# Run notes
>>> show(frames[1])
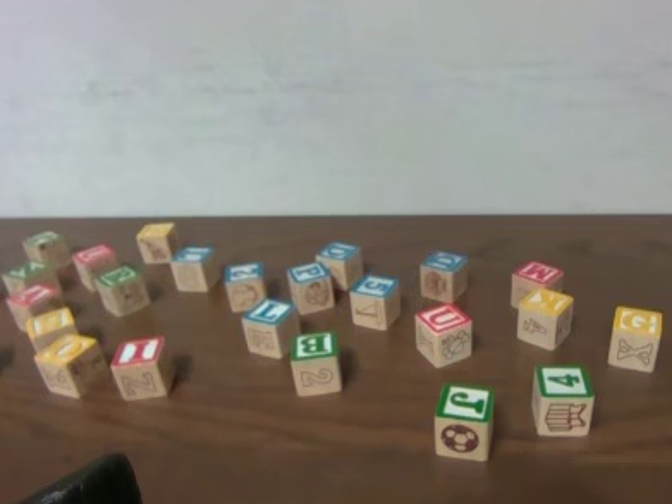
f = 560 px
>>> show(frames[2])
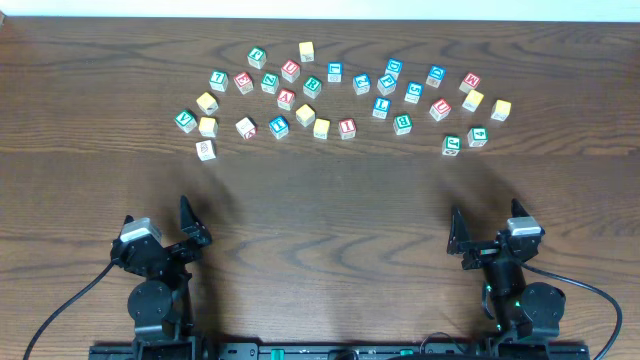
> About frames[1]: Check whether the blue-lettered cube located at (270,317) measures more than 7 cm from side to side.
no
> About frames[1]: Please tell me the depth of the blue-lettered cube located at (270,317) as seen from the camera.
40.5 cm
